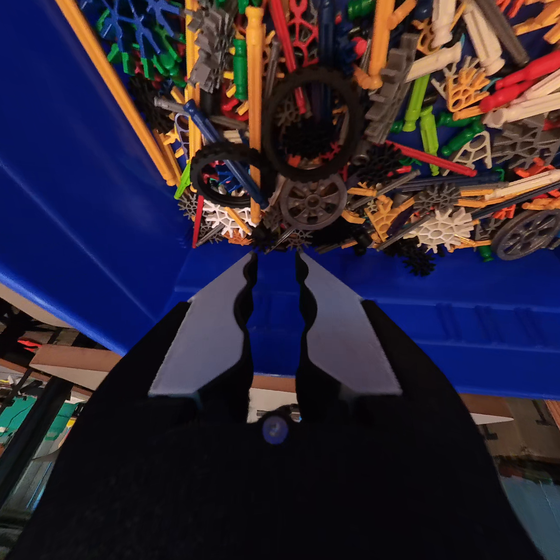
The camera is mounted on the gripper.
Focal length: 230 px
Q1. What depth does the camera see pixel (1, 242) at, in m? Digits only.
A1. 0.073

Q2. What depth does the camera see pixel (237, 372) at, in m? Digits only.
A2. 0.068

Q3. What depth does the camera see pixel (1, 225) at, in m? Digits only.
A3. 0.072

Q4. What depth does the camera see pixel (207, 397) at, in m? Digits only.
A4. 0.063

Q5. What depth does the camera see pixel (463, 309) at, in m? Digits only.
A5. 0.148

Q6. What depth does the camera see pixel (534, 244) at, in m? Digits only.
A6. 0.157

